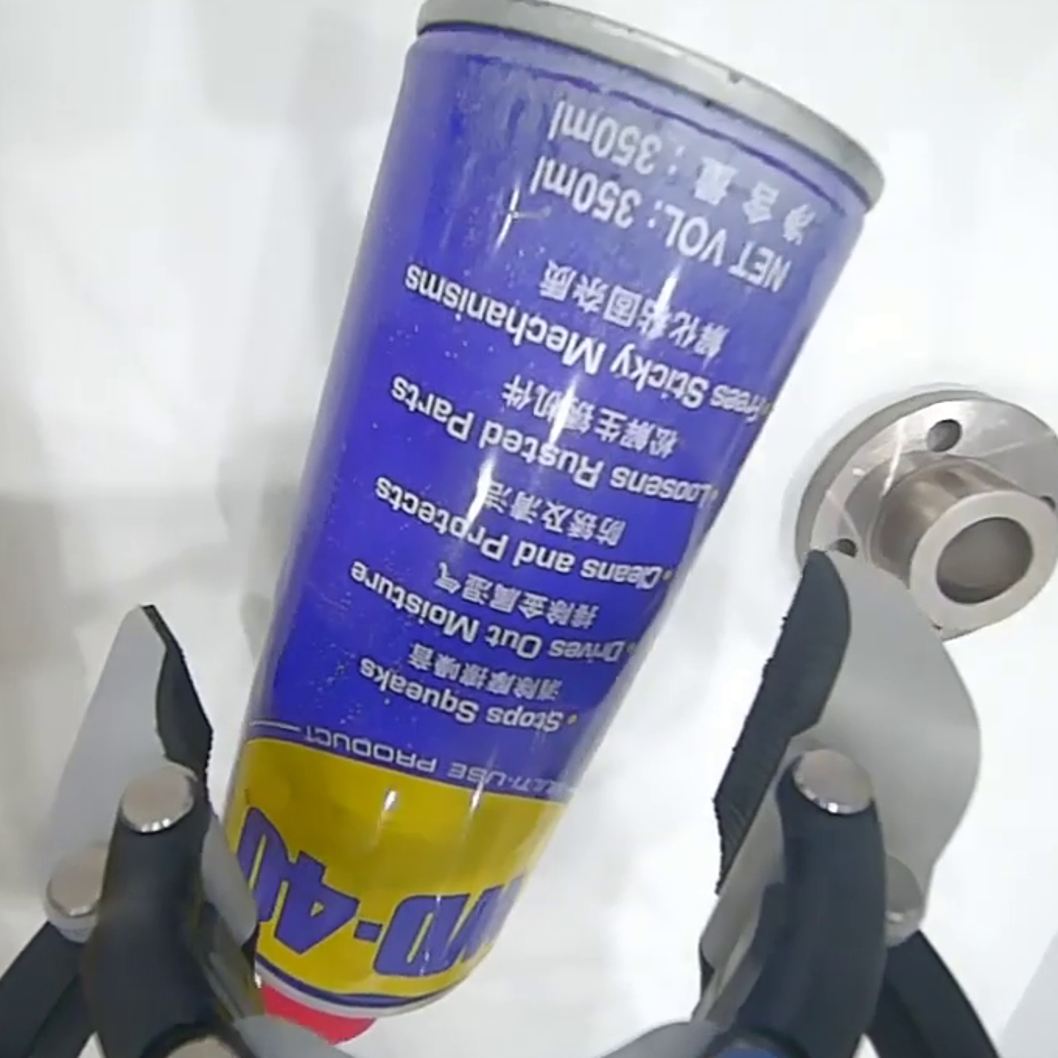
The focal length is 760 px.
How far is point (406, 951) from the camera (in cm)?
13.2
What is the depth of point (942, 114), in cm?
13.6
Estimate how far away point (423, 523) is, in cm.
10.2
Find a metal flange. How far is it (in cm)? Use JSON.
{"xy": [954, 492], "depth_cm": 14.5}
